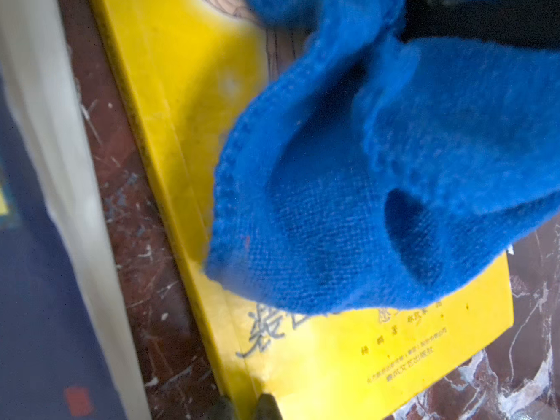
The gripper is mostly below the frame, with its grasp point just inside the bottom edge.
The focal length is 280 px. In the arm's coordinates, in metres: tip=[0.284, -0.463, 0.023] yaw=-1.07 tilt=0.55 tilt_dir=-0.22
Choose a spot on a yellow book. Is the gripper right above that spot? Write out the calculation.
Yellow book: pixel (342, 367)
Spot straight below the gripper: (243, 408)
Gap right in the picture ≈ 0.041 m
Gap up in the picture ≈ 0.007 m
Picture right, in the arm's axes = (cos(yaw), sin(yaw)) = (cos(-1.07), sin(-1.07)) = (0.480, -0.877)
Picture up, in the arm's axes = (-sin(yaw), cos(yaw)) = (0.877, 0.480)
Move = gap right × picture right + gap up × picture up = 0.041 × (0.480, -0.877) + 0.007 × (0.877, 0.480) = (0.026, -0.033) m
Goal = tip + move = (0.284, -0.463) + (0.026, -0.033) = (0.310, -0.496) m
Distance to move = √(0.026² + (-0.033)²) = 0.042 m
Lined up (within 0.02 m)? 0.042 ≥ 0.02, so no
